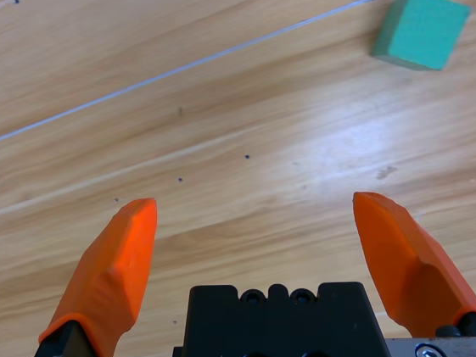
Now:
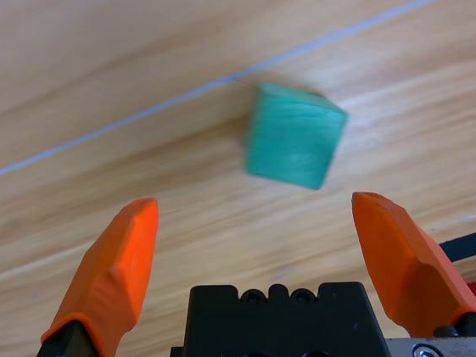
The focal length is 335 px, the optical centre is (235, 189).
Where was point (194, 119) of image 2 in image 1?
[336, 32]
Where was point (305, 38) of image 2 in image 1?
out of view
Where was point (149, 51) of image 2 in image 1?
out of view
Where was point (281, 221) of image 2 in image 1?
[394, 126]
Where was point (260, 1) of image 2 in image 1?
out of view
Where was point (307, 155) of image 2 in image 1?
[438, 44]
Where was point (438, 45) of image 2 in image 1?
out of view
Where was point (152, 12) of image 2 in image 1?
out of view
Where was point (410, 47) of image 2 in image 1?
out of view
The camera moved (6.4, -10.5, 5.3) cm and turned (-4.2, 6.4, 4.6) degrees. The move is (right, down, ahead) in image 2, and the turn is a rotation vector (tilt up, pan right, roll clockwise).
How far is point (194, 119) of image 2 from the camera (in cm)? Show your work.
In image 1: (336, 32)
Lens distortion: small
Corrected for the turn = (336, 32) rotated by (4.2, -6.4, -4.6) degrees = (286, -1)
Parallax in y = -1 - 119 = -120 px
Pixels from centre = -1 - 189 = -190 px
Depth = (focal length * move down - pixels from centre * move ahead) / parallax = (335 * (-10.5) - (-190) * 5.3) / (-120) = (-3517.5 - (-1007)) / (-120) = -2510.5 / (-120) = 20.9 cm
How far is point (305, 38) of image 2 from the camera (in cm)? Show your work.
In image 1: out of view, so can't triangulate
Depth by eye ~ 18.5 cm
